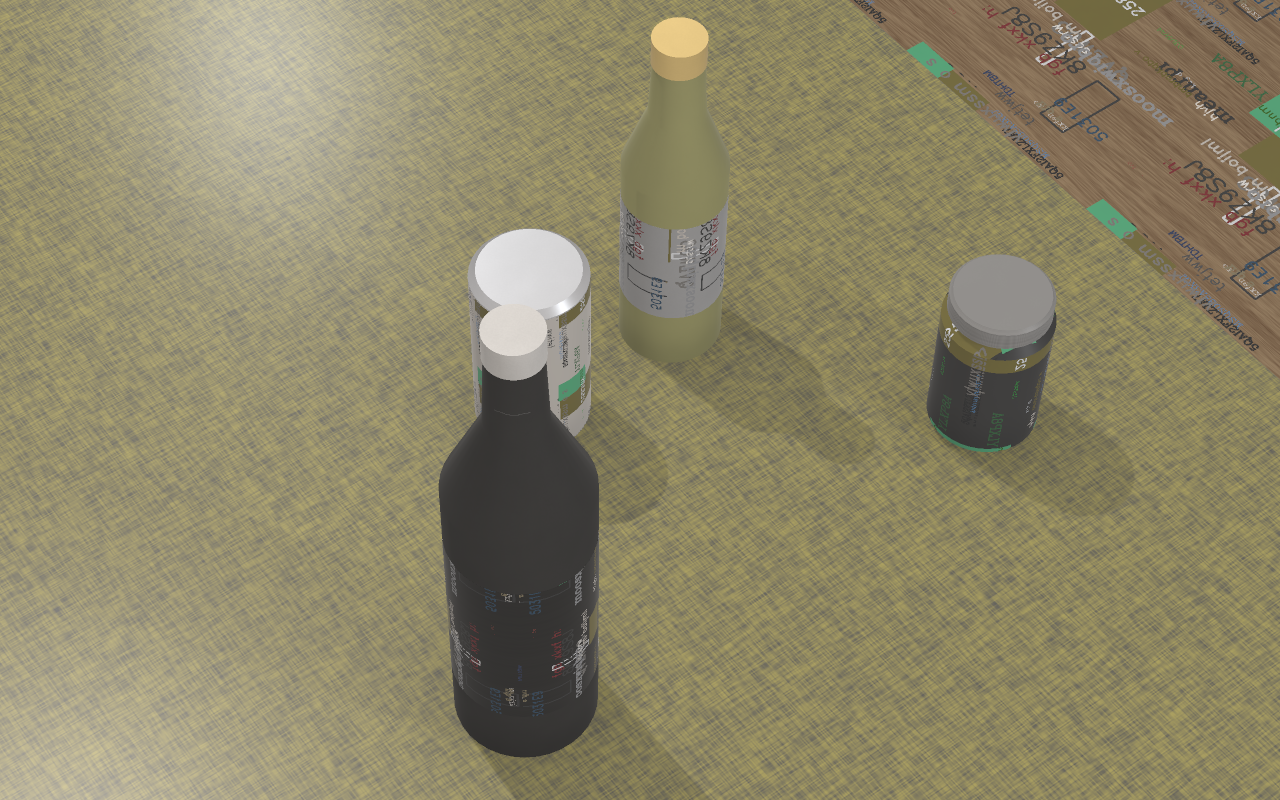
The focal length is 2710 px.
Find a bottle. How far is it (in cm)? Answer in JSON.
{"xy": [521, 554], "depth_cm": 126.2}
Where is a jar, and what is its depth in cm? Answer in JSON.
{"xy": [992, 353], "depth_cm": 146.2}
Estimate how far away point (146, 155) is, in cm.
166.7
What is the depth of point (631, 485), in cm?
151.5
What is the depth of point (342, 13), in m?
1.747
